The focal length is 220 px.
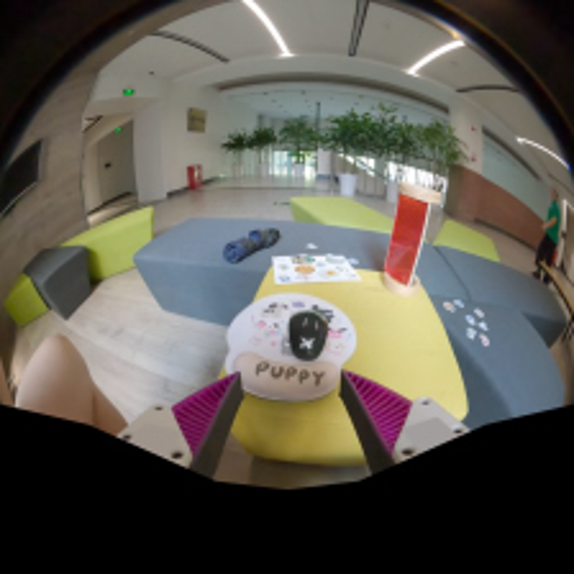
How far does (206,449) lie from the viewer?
0.072m

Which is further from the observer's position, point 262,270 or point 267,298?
point 262,270

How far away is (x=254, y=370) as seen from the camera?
323mm

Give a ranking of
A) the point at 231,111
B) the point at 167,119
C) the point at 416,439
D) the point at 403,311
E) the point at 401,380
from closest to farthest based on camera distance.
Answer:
the point at 416,439 → the point at 401,380 → the point at 403,311 → the point at 167,119 → the point at 231,111

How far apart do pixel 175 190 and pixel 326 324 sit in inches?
216.77

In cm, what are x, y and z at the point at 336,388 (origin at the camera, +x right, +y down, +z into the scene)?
(7.5, 15.5, 31.2)

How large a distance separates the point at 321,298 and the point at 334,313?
0.067 meters

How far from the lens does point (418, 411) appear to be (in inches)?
3.29

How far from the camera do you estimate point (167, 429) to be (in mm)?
75

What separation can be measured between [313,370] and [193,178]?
5.839 meters

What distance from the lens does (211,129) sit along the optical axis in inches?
187.43

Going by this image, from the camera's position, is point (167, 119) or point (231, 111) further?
point (231, 111)

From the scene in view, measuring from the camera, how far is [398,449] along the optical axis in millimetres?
61

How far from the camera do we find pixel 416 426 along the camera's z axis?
72 mm

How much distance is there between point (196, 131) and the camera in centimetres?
432.0

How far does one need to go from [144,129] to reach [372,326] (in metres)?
5.800

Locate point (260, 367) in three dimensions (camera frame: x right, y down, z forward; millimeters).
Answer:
(-42, 124, 325)

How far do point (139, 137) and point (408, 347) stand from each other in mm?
5990

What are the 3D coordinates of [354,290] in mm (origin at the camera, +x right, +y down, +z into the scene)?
(165, 11, 533)

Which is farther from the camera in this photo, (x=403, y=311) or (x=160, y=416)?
(x=403, y=311)

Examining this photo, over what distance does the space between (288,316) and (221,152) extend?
22.143 feet

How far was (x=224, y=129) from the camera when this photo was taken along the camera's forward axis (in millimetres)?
5183

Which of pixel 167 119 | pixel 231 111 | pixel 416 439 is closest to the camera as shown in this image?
pixel 416 439
